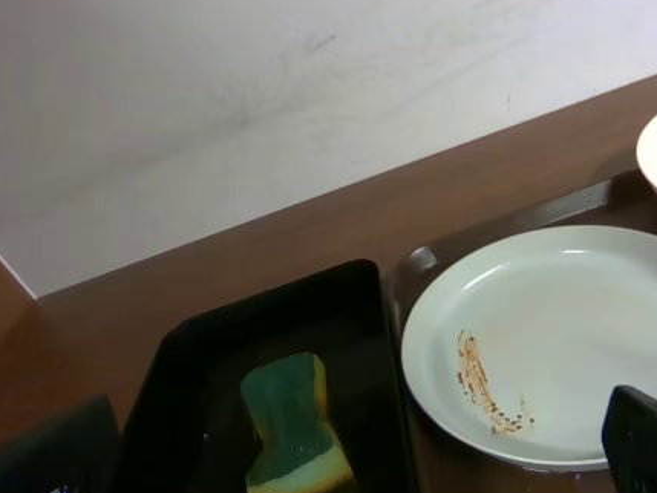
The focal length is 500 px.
Operator: So how far away from us is the point at (264, 236) in this picture? Report lengths in centimetres. A rough figure will do. Don't use digits.
Robot: Sixty-one centimetres.
Operator: how far away is the point at (424, 420) from the camera in this shot
Report lengths in centimetres. A rough figure will do. Don't use digits.
Robot: Twenty-nine centimetres.
Operator: Can you tell how far the point at (527, 62) is from the camera? Report lengths in centimetres. A rough figure will do. Don't use digits.
Robot: Fifty-five centimetres.
Operator: Is distance camera to the point at (225, 247) smaller than 50 centimetres? (yes/no)
Robot: No.
Operator: Of the point at (207, 63) and the point at (271, 427), which has the smaller depth?
Robot: The point at (271, 427).
Operator: The point at (336, 466) — depth? Report lengths in centimetres. A rough figure will do. Don't use digits.
Robot: Twenty-seven centimetres.
Operator: What is the Euclidean distance between the point at (225, 247) and the point at (271, 427)? Report lengths in centimetres. A rough figure will do. Don't use digits.
Robot: Thirty-six centimetres.
